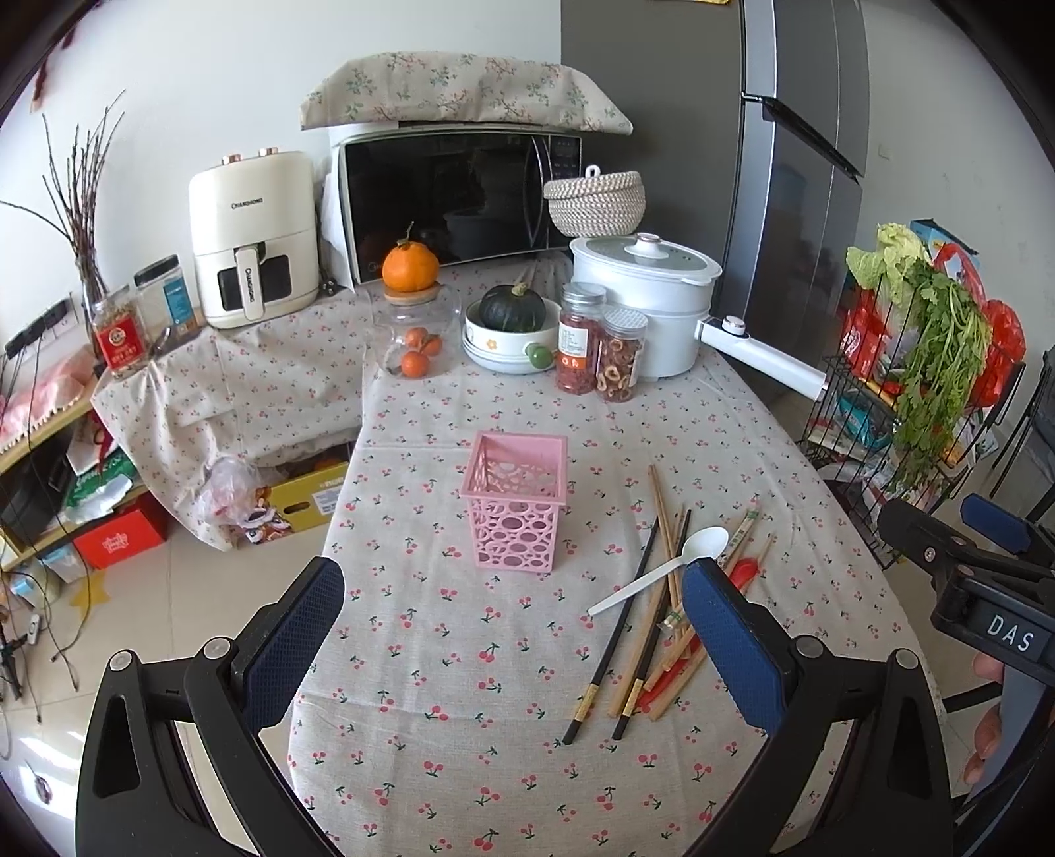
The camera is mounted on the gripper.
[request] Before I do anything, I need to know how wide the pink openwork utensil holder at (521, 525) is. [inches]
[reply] Around 2.9 inches
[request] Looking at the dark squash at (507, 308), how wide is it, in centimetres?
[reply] Around 9.8 centimetres
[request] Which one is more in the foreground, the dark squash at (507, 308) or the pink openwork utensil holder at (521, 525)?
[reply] The pink openwork utensil holder
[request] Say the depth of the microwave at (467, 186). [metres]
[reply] Around 0.589 metres
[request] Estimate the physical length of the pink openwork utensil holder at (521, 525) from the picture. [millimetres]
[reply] Around 118 millimetres
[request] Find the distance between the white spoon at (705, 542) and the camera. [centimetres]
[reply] Around 35.7 centimetres
